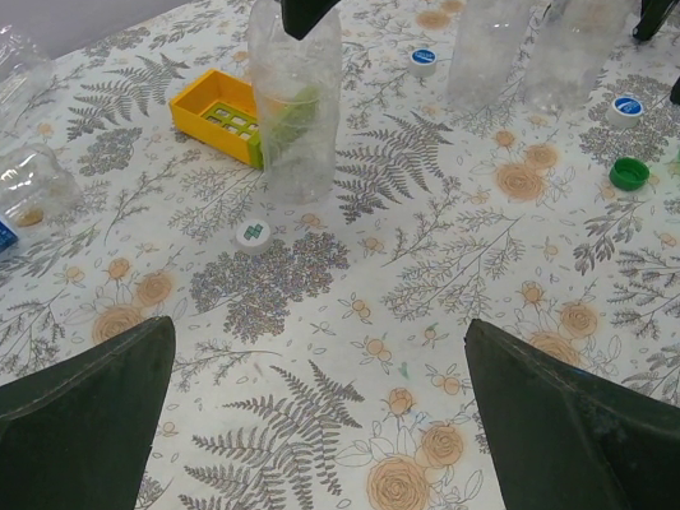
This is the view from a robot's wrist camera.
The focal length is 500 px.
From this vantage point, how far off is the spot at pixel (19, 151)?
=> 48.3 cm
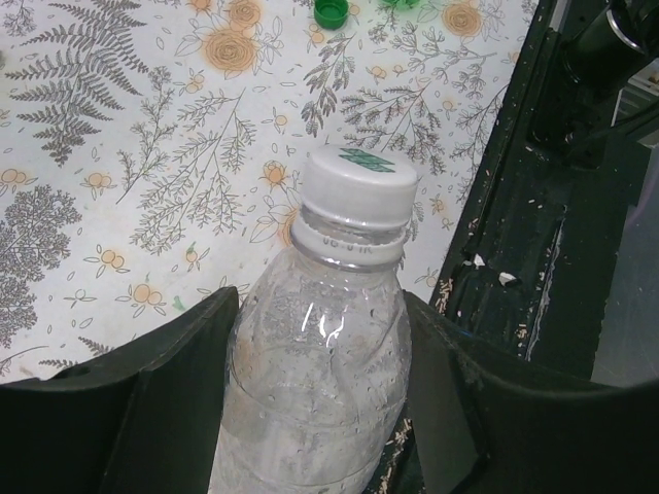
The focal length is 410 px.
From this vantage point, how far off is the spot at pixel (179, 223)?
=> 30.1 cm
